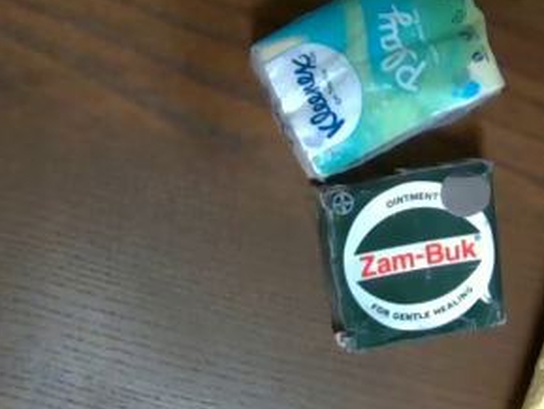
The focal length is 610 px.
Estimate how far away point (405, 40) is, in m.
0.202
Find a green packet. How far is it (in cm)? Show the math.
Position in the image: (377, 66)
Edge pixels: (278, 114), (482, 18)
Apparent span = sqrt((482 - 278)^2 + (114 - 18)^2) = 225 px
Physical span: about 7.6 cm
Depth = focal length * physical span / apparent span = 610 * 7.6 / 225 = 20.6 cm
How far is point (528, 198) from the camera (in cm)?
24.6
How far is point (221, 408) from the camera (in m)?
0.259
